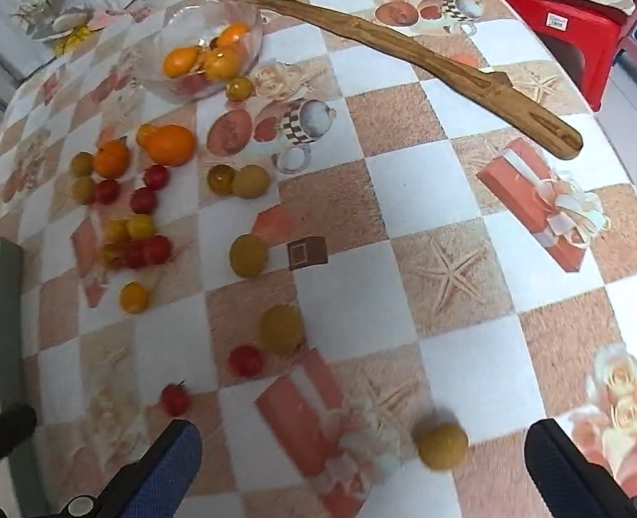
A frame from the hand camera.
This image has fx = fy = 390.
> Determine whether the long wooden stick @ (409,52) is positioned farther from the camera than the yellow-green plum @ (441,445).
Yes
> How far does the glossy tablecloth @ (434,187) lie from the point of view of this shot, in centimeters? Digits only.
24.4
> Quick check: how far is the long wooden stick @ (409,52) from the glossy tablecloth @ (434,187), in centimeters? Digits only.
13.2
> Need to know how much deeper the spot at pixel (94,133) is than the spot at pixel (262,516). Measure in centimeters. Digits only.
17.3
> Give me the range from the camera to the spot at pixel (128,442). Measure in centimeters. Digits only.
22.7
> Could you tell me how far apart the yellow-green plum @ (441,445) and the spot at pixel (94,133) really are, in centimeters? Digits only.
44.1
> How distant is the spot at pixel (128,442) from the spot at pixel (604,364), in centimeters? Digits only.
31.8
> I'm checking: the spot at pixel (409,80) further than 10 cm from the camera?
Yes
